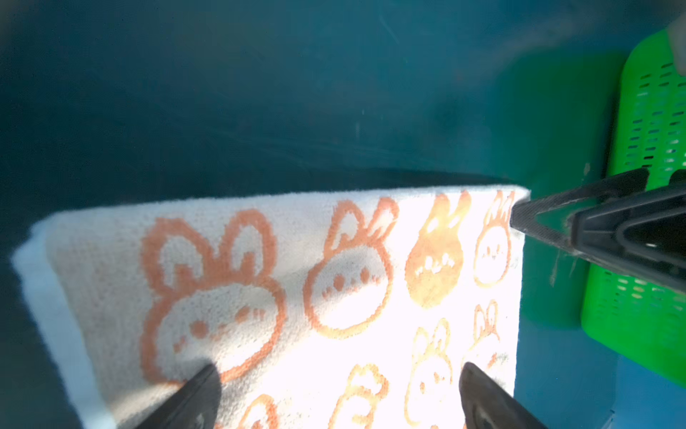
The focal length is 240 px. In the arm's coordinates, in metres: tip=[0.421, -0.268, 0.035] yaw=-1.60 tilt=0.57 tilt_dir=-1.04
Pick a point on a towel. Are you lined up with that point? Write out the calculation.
Towel: pixel (339, 298)
Where the gripper would land: (322, 342)
Gap right in the image ≈ 0.008 m
Gap up in the image ≈ 0.017 m
Image right, in the arm's axes = (cos(yaw), sin(yaw)) = (cos(-1.60), sin(-1.60)) = (-0.029, -1.000)
Image up, in the arm's axes = (-sin(yaw), cos(yaw)) = (1.000, -0.029)
Move = gap right × image right + gap up × image up = 0.008 × (-0.029, -1.000) + 0.017 × (1.000, -0.029) = (0.017, -0.008) m
Goal = tip + move = (0.421, -0.268) + (0.017, -0.008) = (0.438, -0.276) m
Distance to move = √(0.017² + (-0.008)²) = 0.019 m
Lined up (within 0.02 m)? 0.019 < 0.02, so yes
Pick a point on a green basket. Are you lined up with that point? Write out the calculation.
Green basket: pixel (618, 313)
Where the gripper would land: (322, 342)
Gap right in the image ≈ 0.336 m
Gap up in the image ≈ -0.068 m (measured in the arm's xy plane; from this camera angle, the point appears above the landing spot)
Image right, in the arm's axes = (cos(yaw), sin(yaw)) = (cos(-1.60), sin(-1.60)) = (-0.029, -1.000)
Image up, in the arm's axes = (-sin(yaw), cos(yaw)) = (1.000, -0.029)
Move = gap right × image right + gap up × image up = 0.336 × (-0.029, -1.000) + (-0.068) × (1.000, -0.029) = (-0.078, -0.334) m
Goal = tip + move = (0.421, -0.268) + (-0.078, -0.334) = (0.343, -0.602) m
Distance to move = √((-0.078)² + (-0.334)²) = 0.343 m
Lined up (within 0.02 m)? 0.343 ≥ 0.02, so no
